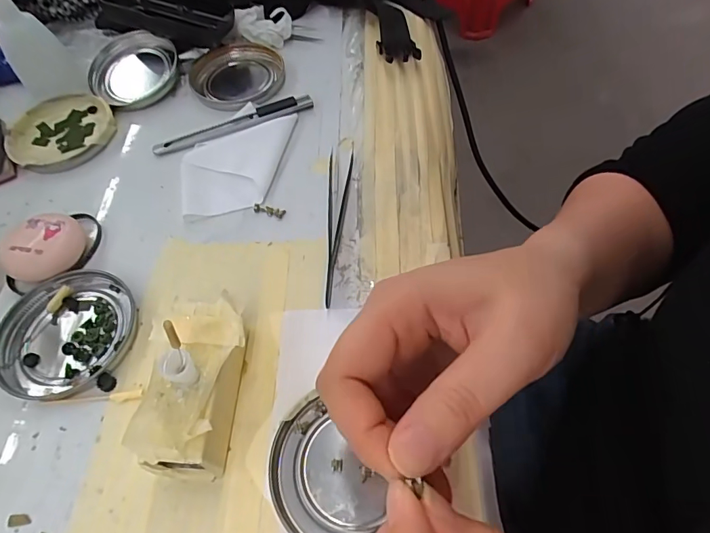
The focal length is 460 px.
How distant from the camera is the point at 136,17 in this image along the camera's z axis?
0.378 m

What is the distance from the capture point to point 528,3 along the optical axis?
189.2cm

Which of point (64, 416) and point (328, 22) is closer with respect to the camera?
point (64, 416)

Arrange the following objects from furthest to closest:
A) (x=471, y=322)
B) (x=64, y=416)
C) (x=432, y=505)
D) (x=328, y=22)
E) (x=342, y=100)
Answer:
(x=328, y=22)
(x=342, y=100)
(x=64, y=416)
(x=471, y=322)
(x=432, y=505)

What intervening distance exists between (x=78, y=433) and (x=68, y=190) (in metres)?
0.183

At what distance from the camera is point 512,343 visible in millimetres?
154

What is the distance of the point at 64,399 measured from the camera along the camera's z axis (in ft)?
0.816

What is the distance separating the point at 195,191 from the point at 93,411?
0.154m

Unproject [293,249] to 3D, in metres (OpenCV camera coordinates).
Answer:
(-0.040, -0.011, 0.294)

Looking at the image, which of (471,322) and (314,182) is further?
(314,182)

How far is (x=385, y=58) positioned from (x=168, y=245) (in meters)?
0.218

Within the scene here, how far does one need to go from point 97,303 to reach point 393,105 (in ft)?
0.811

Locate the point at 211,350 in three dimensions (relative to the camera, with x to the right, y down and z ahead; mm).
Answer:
(-71, 42, 225)

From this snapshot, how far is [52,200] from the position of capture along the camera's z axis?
0.331 m

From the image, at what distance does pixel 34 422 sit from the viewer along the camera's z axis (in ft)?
0.803

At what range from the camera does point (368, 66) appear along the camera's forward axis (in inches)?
15.01

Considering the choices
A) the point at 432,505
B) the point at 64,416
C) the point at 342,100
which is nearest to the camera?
the point at 432,505

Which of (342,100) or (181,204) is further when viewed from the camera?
(342,100)

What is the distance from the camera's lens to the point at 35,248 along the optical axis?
0.278 meters

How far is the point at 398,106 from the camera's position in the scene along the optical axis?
345 mm

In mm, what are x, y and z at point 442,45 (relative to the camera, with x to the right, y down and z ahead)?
(81, -204, 422)

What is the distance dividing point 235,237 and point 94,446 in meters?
0.142

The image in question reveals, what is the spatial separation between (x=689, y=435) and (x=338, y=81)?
0.332 m
